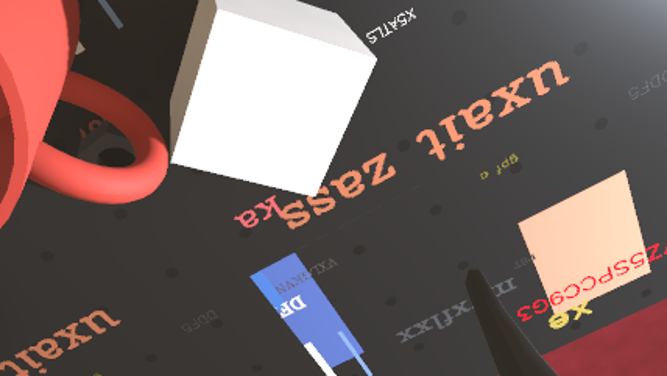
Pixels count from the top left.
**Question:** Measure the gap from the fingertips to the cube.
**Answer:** roughly 0.081 m

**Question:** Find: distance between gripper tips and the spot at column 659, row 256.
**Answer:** roughly 0.287 m

